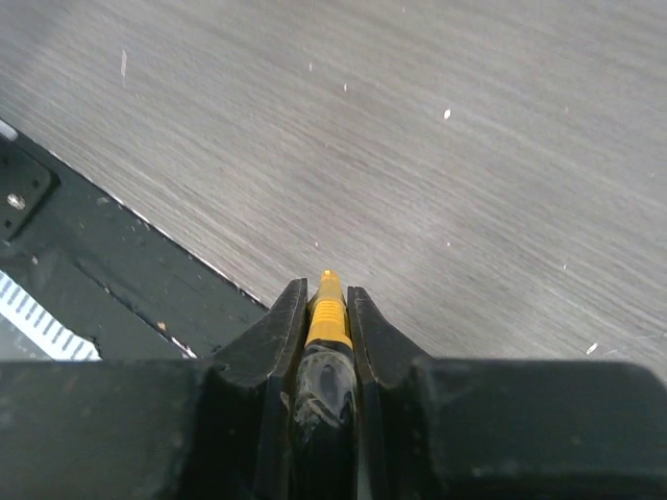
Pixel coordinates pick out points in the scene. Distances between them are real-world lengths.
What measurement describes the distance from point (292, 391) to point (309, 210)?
0.228m

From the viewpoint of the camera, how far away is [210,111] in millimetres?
330

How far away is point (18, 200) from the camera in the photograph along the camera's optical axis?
0.338 m

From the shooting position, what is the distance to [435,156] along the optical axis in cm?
29.3

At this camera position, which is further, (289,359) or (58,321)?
(58,321)

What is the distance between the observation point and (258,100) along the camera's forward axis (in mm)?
324

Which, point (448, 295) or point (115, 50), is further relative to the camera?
point (115, 50)

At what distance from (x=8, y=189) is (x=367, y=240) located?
0.307m

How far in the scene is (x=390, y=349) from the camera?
0.087m

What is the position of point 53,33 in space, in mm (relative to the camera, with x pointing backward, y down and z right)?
(-373, -199, -260)

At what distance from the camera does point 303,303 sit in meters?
0.123

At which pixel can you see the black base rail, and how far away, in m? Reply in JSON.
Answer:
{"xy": [115, 261], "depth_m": 0.320}

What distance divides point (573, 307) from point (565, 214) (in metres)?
0.062

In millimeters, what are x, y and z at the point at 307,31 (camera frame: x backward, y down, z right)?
(-327, -176, -22)

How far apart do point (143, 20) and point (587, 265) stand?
16.05 inches

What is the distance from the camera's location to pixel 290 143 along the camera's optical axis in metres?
0.313

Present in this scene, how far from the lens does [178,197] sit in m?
0.322

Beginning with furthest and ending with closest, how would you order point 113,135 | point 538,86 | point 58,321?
point 113,135
point 58,321
point 538,86
